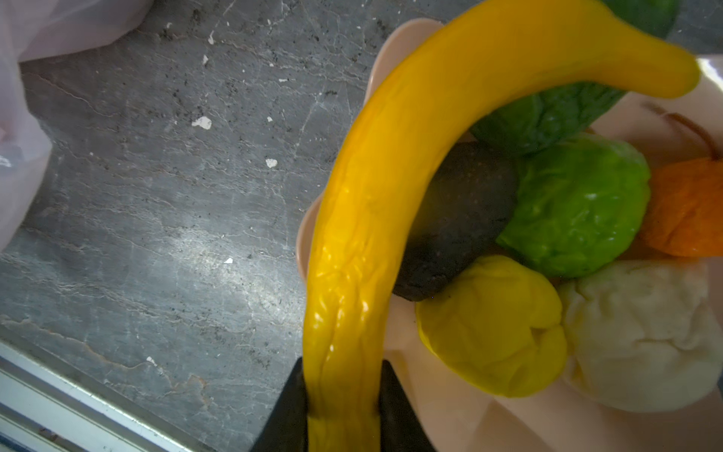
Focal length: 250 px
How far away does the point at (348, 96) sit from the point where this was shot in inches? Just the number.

6.9

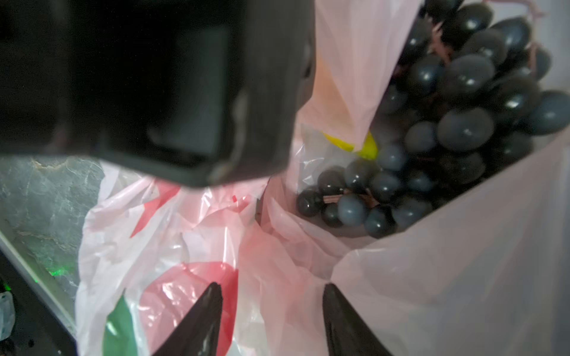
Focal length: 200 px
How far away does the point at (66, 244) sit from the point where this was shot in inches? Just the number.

7.0

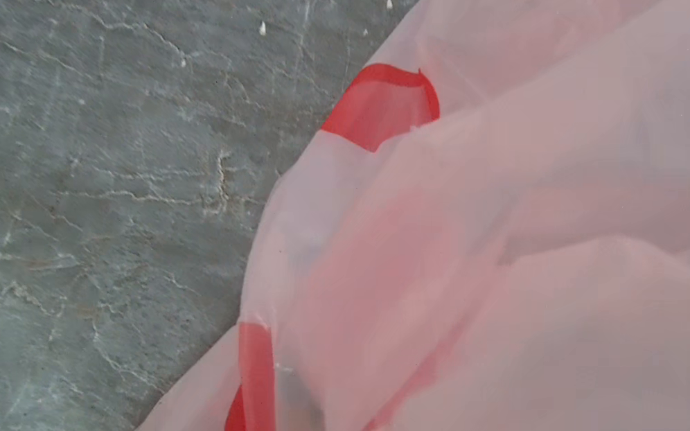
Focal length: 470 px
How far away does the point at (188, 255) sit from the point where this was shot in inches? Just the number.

6.6

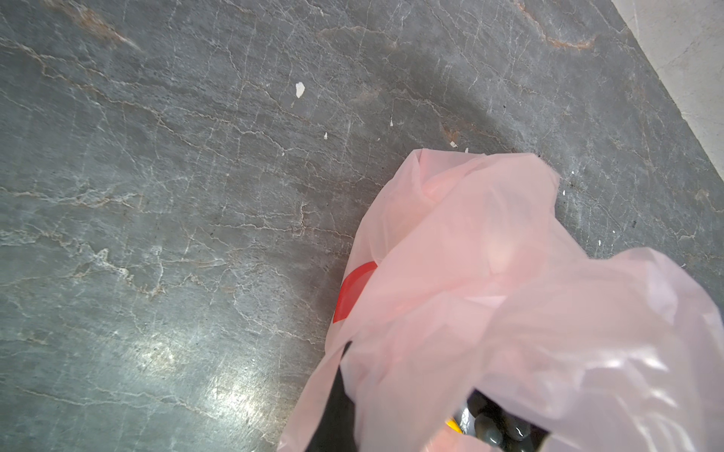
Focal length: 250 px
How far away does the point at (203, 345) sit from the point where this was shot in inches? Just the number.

6.1

